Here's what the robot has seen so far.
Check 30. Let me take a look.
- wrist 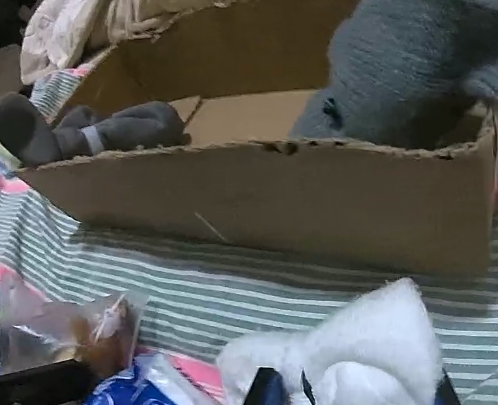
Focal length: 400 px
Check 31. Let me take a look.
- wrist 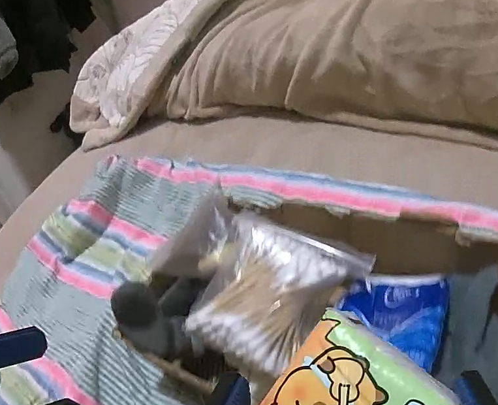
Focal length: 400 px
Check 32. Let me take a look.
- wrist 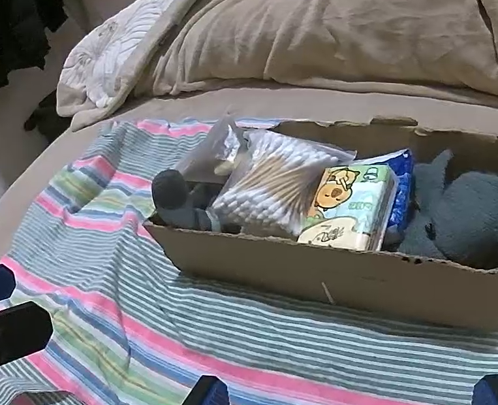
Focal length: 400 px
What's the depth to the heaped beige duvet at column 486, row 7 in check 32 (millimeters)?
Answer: 394
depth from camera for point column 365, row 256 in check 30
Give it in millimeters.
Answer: 136
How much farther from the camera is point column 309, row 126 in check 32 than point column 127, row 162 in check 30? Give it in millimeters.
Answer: 175
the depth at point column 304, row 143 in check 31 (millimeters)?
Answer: 485
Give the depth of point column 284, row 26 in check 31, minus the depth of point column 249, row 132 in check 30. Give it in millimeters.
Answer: 269
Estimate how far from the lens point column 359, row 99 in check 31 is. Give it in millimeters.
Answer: 459
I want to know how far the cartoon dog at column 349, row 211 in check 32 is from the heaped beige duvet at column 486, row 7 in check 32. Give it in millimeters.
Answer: 379
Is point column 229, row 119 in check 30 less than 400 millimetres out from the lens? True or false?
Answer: true
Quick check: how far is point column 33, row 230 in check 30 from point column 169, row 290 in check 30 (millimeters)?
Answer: 161
